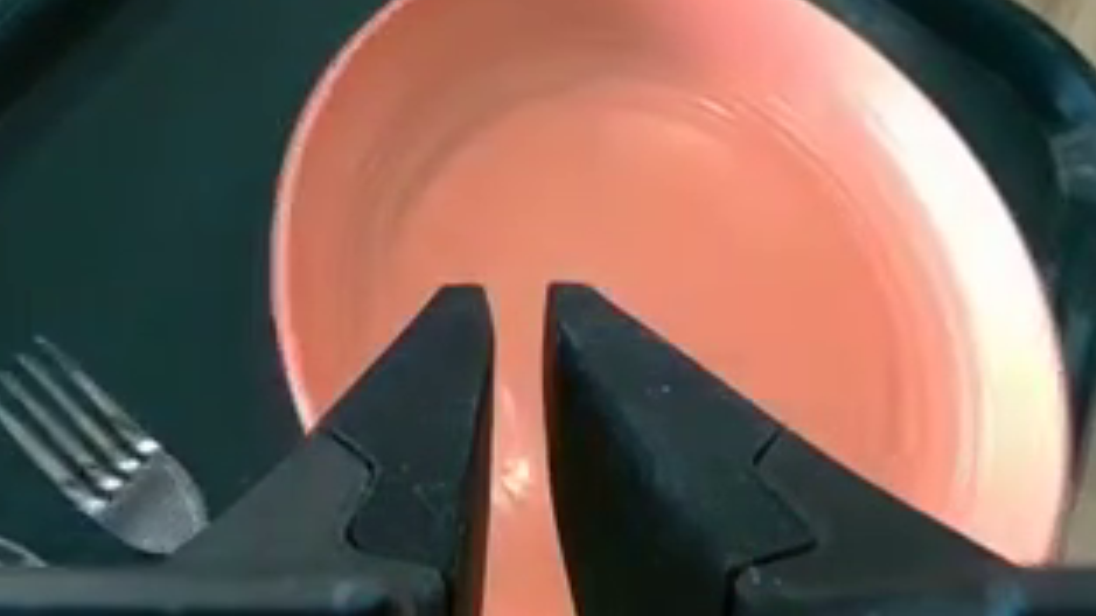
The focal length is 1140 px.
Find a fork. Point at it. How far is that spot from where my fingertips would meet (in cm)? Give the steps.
Where the fingertips would meet: pixel (530, 341), depth ≈ 11.0 cm
Fork: pixel (85, 446), depth ≈ 30.1 cm
Ahead = object depth - fingertip depth = 30.1 - 11.0 = 19.1 cm
Right of the fingertips ≈ -10.0 cm
Down from the fingertips ≈ 6.1 cm
Straight-line distance = sqrt(ahead^2 + right^2 + down^2) = sqrt(19.1^2 + (-10.0)^2 + 6.1^2) = 22.4 cm
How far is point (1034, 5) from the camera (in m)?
0.49
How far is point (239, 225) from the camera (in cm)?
34.3
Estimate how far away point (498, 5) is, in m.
0.37
